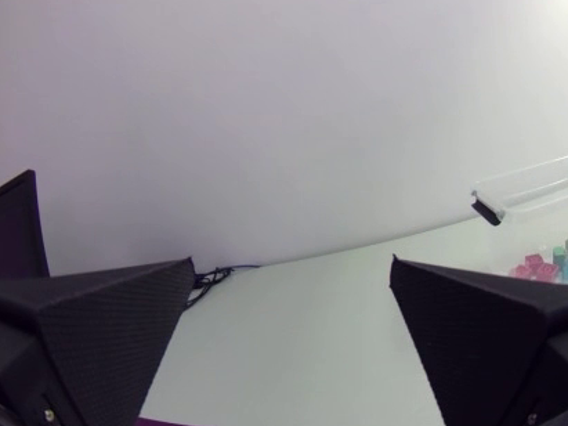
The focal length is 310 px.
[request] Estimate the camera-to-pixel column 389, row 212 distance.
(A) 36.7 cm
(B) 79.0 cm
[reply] B
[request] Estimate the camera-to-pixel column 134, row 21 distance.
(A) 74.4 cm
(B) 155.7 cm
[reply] A
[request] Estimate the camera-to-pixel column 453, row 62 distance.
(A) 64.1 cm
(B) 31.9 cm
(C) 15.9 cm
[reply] A
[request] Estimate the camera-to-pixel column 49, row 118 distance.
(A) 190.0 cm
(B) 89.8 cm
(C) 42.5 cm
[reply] B
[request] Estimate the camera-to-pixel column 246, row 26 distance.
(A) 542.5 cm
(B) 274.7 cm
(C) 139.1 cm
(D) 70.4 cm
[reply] D
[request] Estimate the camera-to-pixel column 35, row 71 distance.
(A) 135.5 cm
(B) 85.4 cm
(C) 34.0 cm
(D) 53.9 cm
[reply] B
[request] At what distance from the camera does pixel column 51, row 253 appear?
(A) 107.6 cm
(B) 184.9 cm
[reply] A
